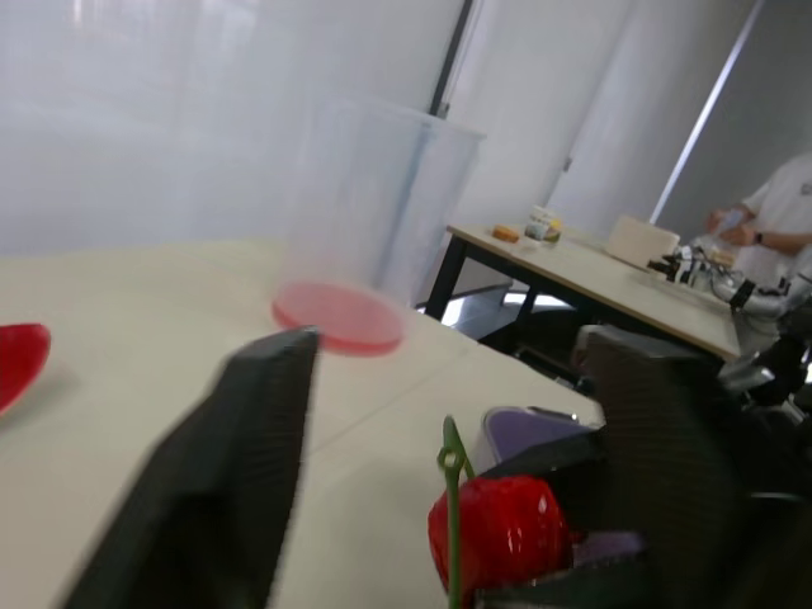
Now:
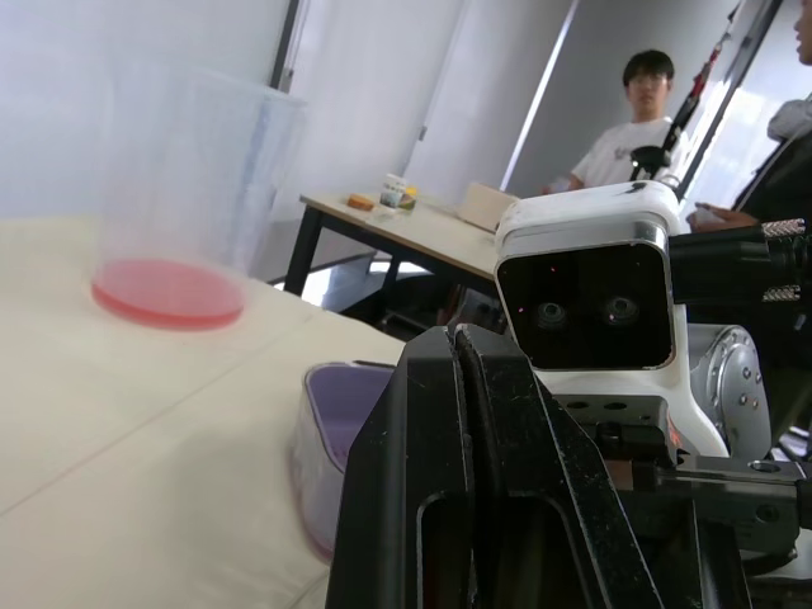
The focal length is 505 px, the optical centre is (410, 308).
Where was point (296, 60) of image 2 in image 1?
[453, 95]
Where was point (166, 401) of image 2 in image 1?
[338, 426]
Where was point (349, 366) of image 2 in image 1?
[525, 412]
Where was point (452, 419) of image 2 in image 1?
on the gripper
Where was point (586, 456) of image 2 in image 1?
on the gripper
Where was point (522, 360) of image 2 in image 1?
on the gripper
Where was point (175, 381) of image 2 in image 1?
[345, 406]
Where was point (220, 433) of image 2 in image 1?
[388, 465]
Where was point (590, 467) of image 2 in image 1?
on the gripper
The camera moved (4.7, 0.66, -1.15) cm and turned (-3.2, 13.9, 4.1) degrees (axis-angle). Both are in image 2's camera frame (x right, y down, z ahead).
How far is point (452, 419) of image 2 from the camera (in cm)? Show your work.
Match in image 1: it moves with the camera, so can't triangulate
Depth by eye ~ 6.5 cm
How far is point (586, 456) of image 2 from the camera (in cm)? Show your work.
Match in image 1: it moves with the camera, so can't triangulate
Depth by eye ~ 6.3 cm
